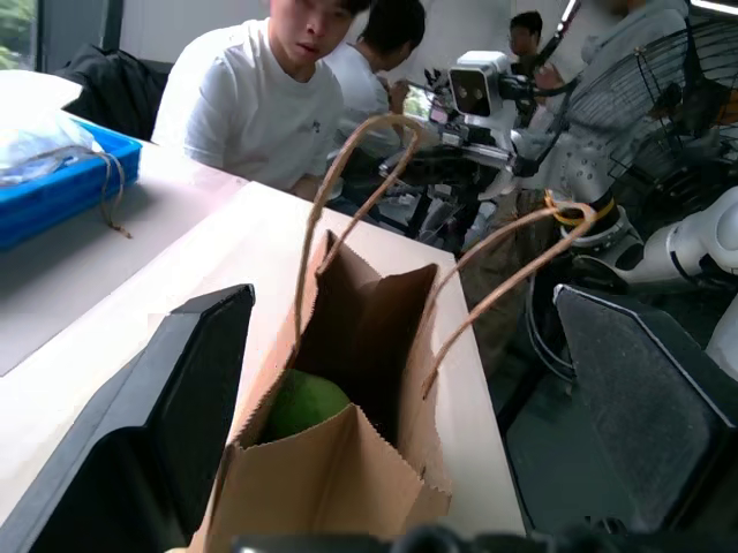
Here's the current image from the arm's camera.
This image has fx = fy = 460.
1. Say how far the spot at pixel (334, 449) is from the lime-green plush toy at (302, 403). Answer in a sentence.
As the crow flies, the spot at pixel (334, 449) to the lime-green plush toy at (302, 403) is 60mm.
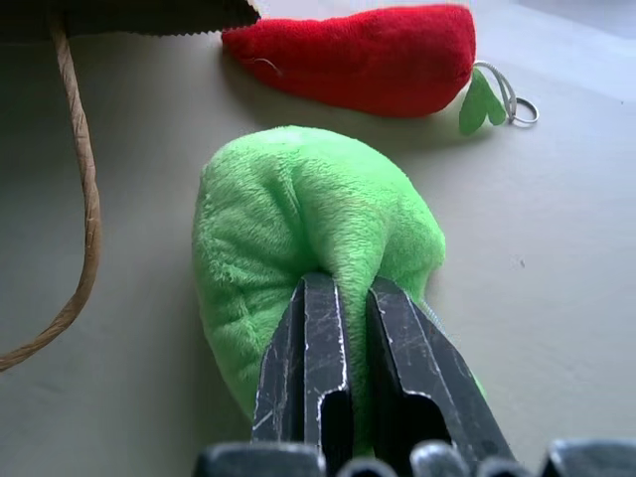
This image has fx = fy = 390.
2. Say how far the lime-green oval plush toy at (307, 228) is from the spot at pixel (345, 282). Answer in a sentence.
As the crow flies, the lime-green oval plush toy at (307, 228) to the spot at pixel (345, 282) is 20mm.
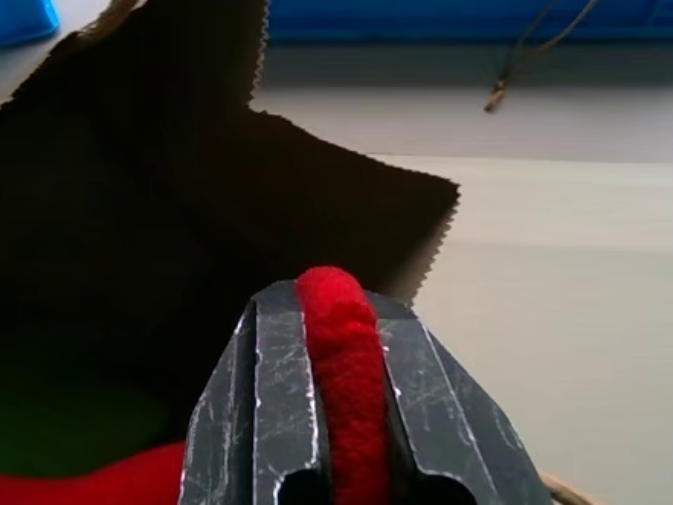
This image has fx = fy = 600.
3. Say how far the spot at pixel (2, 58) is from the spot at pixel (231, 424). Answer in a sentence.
As the crow flies, the spot at pixel (2, 58) to the spot at pixel (231, 424) is 441mm.
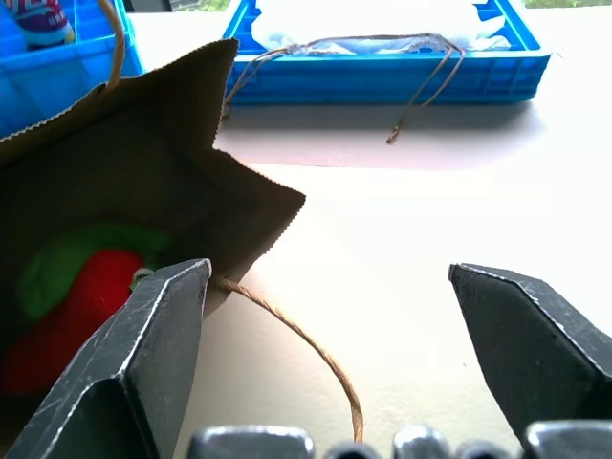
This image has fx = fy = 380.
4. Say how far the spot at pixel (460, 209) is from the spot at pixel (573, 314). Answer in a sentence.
As the crow flies, the spot at pixel (460, 209) to the spot at pixel (573, 314) is 247mm.
